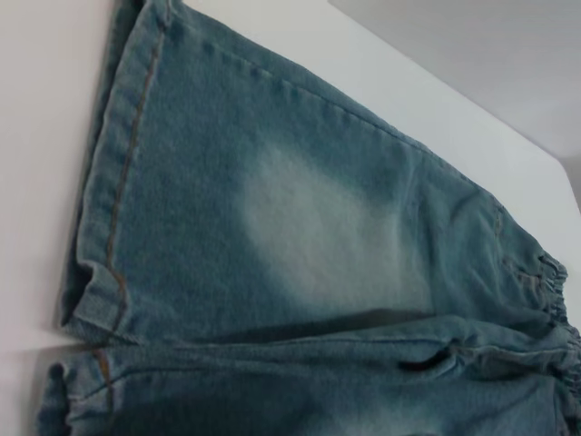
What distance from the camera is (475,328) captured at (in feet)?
1.113

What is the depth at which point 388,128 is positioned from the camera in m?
0.416

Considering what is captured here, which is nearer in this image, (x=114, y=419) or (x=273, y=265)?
(x=114, y=419)

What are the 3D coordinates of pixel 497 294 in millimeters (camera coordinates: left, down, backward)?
(-180, 63, -471)

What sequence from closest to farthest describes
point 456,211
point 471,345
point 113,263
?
point 113,263 < point 471,345 < point 456,211

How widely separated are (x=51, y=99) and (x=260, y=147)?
114mm

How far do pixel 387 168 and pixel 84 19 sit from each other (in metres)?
0.229

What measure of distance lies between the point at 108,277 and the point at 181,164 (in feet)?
0.247

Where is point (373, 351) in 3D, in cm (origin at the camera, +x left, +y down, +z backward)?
(-4.2, 6.2, -26.2)

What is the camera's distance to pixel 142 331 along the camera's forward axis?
8.33 inches

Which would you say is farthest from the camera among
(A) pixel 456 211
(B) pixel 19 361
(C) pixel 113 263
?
(A) pixel 456 211

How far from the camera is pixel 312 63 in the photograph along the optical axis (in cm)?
38.4

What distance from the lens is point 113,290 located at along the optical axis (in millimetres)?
200

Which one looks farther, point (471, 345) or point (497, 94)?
point (497, 94)

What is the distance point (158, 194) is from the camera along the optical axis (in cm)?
24.3

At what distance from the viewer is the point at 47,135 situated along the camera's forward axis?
21.8 cm

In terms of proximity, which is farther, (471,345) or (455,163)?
(455,163)

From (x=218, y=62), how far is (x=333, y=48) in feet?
0.460

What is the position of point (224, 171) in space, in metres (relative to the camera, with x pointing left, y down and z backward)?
(0.030, -0.025, -0.279)

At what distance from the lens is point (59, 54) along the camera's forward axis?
0.234 metres

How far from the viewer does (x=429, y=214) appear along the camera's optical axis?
428 millimetres

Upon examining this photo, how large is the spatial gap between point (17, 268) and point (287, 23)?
0.840 ft

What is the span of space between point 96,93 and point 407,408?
0.787ft
